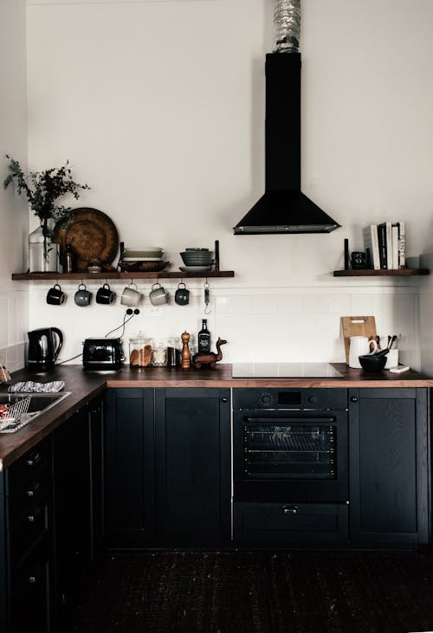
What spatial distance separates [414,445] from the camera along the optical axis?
10.5ft

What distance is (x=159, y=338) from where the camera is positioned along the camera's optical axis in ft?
12.8

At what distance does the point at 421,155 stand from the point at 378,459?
1989mm

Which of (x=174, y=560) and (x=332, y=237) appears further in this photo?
(x=332, y=237)

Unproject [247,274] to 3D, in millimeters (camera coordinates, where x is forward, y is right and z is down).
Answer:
(3877, 204, -282)

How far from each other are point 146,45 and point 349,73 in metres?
1.36

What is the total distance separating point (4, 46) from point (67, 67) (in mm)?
453

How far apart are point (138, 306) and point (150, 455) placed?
108 cm

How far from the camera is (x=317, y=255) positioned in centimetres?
386

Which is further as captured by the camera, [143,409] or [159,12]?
[159,12]

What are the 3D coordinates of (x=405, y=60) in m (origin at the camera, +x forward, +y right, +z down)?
(3.82, 1.24, -1.68)

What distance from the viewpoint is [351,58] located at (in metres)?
3.84

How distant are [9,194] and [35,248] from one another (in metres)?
0.36

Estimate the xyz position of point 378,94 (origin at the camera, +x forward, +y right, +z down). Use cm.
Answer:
(384, 107, -146)

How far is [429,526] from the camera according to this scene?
321 centimetres

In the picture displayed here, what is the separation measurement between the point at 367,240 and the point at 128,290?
157cm

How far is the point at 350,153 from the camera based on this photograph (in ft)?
12.6

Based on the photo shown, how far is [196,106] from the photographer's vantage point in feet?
12.7

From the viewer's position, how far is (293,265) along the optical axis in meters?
3.87

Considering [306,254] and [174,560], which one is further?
[306,254]

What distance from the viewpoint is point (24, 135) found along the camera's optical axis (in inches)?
152
